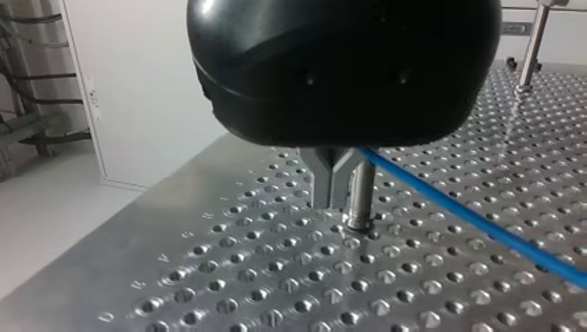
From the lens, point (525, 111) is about forty centimetres away.
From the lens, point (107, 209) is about one hundred forty-six centimetres away.
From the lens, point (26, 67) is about one hundred sixty-three centimetres away.
